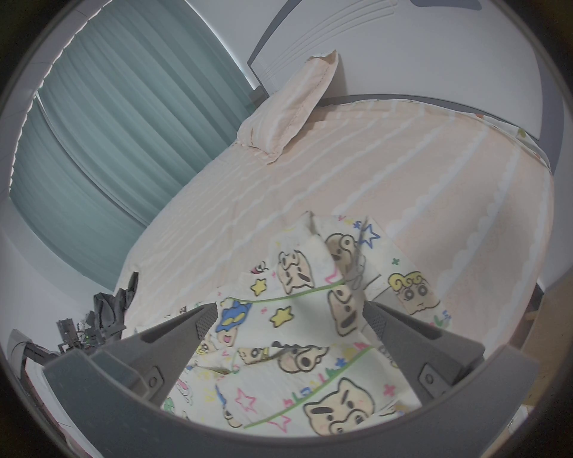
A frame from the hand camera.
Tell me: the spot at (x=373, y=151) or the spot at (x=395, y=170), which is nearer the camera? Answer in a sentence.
Between the spot at (x=373, y=151) and the spot at (x=395, y=170), the one more in the foreground is the spot at (x=395, y=170).
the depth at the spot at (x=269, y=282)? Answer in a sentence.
The distance from the camera to the spot at (x=269, y=282) is 17.0 cm.
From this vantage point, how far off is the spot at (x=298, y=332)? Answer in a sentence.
As far as I can tell, the spot at (x=298, y=332) is 11.5 cm from the camera.
